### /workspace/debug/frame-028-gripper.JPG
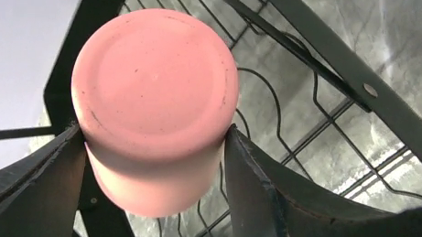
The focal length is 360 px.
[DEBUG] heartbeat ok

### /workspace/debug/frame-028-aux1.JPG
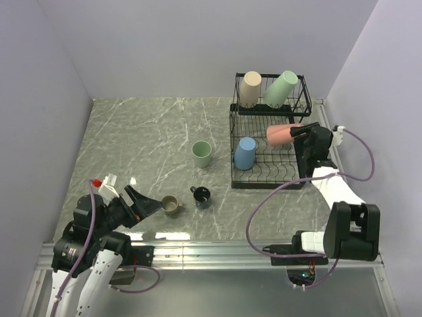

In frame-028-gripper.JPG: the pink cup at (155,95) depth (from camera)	13.5 centimetres.
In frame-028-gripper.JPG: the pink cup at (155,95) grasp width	6.1 centimetres.
